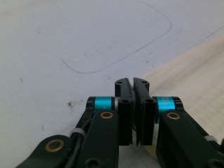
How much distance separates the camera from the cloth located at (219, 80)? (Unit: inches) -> approx. 5.4 inches
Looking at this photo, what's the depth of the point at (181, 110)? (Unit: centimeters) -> approx. 7.8 centimeters
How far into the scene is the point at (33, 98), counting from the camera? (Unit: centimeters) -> approx. 13.1 centimeters
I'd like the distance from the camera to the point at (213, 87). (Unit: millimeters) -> approx. 134 millimeters
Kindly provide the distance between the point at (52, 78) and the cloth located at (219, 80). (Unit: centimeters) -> approx. 15.6 centimeters
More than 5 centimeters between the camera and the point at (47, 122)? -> yes
